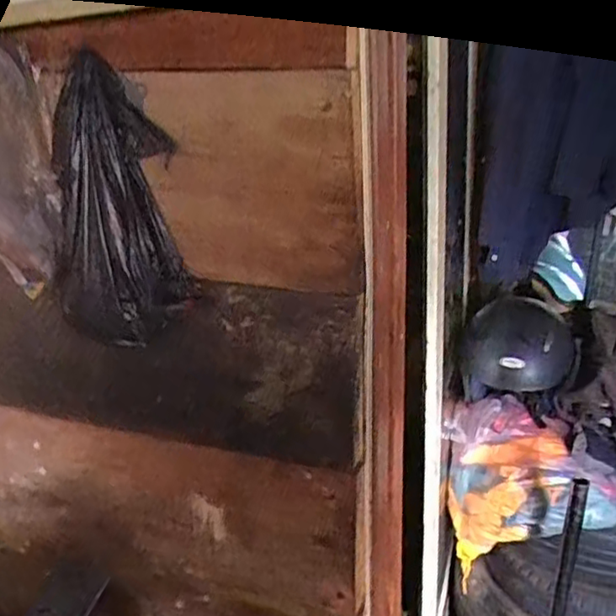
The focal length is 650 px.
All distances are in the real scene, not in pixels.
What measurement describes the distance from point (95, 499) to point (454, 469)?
2.923ft

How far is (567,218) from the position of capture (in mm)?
1405

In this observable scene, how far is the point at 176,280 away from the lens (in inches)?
23.58

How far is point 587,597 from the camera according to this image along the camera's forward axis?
4.407 ft

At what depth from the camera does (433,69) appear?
1103mm

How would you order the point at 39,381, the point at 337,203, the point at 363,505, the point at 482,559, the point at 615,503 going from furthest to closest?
the point at 482,559 → the point at 615,503 → the point at 39,381 → the point at 363,505 → the point at 337,203

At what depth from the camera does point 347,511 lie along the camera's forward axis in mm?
646

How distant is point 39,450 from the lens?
770 millimetres

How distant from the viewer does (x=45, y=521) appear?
80.0 centimetres

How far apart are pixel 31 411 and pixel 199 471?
22.6 cm

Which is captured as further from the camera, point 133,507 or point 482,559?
point 482,559

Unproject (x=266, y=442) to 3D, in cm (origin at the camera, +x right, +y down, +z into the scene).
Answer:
(-4.1, 13.2, 63.9)

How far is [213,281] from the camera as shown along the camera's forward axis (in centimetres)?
59.2

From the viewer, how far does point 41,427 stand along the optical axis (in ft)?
2.489

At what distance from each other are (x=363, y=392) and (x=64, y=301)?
303 mm

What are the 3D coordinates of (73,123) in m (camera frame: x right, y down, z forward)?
(-0.211, -0.167, 0.584)

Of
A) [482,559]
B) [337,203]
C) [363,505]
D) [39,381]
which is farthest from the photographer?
[482,559]

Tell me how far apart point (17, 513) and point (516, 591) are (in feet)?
3.621

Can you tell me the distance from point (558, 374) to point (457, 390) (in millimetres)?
262

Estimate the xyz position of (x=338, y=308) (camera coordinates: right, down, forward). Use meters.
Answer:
(0.027, 0.000, 0.574)

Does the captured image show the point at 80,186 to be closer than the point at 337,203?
No

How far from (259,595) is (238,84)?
0.541 metres

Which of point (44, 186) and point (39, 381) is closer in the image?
point (44, 186)
